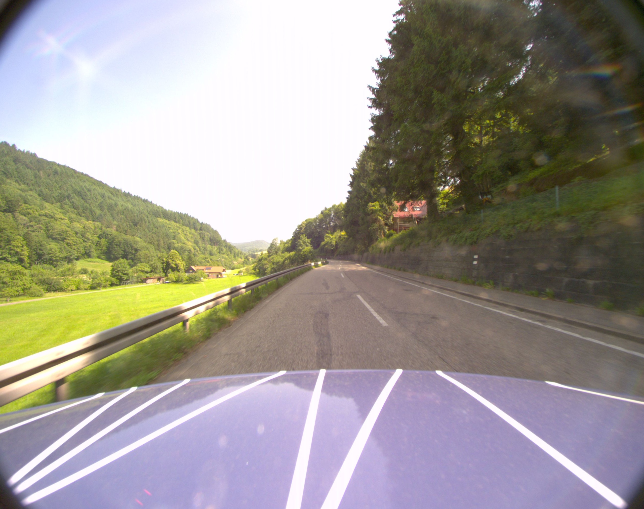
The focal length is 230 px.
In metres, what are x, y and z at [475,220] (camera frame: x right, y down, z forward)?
(8.01, -1.91, 11.92)

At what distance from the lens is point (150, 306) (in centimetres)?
5096

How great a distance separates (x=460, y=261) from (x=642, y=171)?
402 inches

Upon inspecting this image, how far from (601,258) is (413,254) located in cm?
1275

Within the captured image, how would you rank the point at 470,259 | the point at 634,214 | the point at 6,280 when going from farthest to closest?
the point at 6,280
the point at 470,259
the point at 634,214

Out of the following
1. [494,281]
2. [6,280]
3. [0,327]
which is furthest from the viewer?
[6,280]

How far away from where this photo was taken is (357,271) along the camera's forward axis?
2576 cm

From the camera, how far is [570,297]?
617cm

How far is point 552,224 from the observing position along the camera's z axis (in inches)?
281

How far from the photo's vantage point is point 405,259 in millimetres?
20253

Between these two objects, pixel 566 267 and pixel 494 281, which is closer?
pixel 566 267

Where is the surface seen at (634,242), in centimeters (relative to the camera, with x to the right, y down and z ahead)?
(701, -31, 509)

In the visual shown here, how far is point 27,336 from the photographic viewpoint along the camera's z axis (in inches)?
1284

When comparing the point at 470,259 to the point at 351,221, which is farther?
the point at 351,221

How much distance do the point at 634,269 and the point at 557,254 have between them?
1735mm

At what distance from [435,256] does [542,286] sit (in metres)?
7.51

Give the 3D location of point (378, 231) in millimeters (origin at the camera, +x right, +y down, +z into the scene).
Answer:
(10051, -4604, 41383)

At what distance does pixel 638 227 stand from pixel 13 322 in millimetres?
74101

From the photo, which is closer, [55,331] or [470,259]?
[470,259]

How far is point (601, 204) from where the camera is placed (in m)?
6.15

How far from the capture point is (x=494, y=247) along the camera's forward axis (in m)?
9.36

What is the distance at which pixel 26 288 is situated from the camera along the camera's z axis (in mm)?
74514

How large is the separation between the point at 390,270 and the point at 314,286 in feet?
45.2
